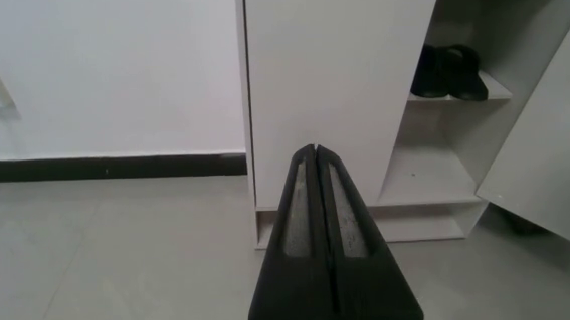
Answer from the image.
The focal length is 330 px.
distance camera to point [320, 20] (millimeters): 411
3D distance between point [225, 249] and point [68, 254] (millimeters): 337
point [262, 172] camera range (millimeters): 555
camera range to point [42, 218] (millimeters): 777
